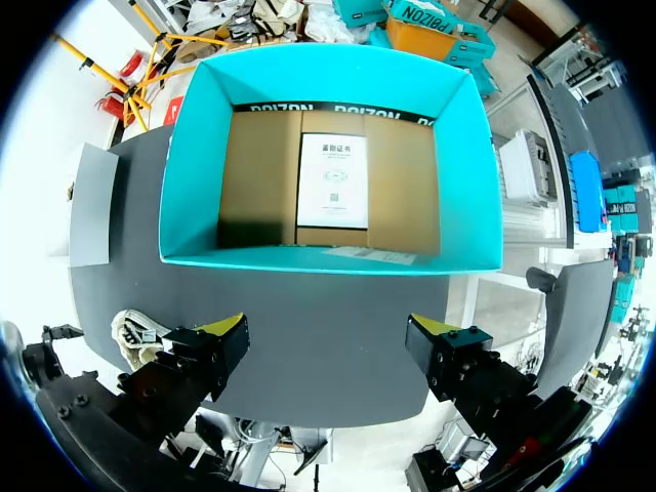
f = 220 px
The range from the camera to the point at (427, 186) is 13.6 in.
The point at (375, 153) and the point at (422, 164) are 3.5 in apart.
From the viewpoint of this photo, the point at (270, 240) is 13.5 in away.
